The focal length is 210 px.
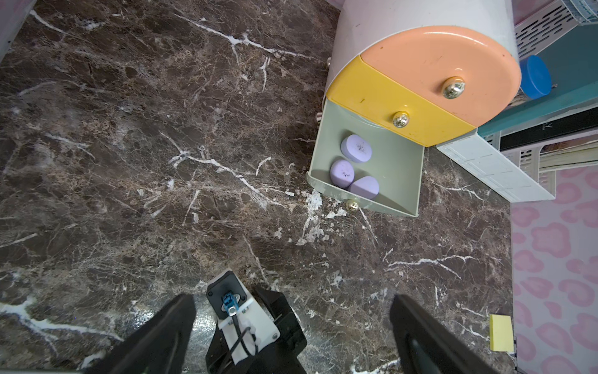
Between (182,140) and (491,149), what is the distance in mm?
641

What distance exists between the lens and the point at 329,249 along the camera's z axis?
0.394m

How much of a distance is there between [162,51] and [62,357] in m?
0.414

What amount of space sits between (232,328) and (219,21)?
0.456m

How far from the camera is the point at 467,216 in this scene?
21.54 inches

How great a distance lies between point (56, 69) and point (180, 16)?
194mm

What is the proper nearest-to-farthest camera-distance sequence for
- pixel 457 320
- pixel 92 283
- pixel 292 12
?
pixel 92 283 < pixel 292 12 < pixel 457 320

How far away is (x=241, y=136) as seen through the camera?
366mm

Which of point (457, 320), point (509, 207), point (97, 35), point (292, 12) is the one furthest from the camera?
point (509, 207)

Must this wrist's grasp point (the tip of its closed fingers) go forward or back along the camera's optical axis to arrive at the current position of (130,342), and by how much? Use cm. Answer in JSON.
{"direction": "back", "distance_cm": 3.0}

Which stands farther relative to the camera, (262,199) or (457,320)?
(457,320)

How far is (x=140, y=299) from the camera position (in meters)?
0.285

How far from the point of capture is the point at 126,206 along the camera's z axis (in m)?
0.294

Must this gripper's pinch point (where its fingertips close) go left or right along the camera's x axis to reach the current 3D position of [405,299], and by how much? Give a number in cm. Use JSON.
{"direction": "right", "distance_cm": 4.9}

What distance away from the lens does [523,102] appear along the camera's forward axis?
36.4cm

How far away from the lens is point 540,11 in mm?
447

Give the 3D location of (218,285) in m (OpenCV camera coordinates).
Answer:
(-0.075, 0.095, 0.214)

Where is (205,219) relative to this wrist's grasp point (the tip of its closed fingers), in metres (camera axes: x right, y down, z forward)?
(-0.135, -0.002, 0.232)

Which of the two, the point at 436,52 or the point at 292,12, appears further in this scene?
the point at 292,12

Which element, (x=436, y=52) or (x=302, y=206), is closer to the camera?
(x=436, y=52)

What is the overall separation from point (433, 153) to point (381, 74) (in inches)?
14.71

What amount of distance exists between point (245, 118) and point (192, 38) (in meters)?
0.156

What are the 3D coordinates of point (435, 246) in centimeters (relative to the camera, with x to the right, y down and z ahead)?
(33.8, 13.2, 49.0)

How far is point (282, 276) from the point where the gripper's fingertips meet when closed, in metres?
0.278

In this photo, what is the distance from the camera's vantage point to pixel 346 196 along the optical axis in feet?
1.144

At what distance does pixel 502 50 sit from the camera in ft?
0.692

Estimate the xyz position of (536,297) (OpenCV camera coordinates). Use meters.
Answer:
(0.701, 0.297, 0.597)
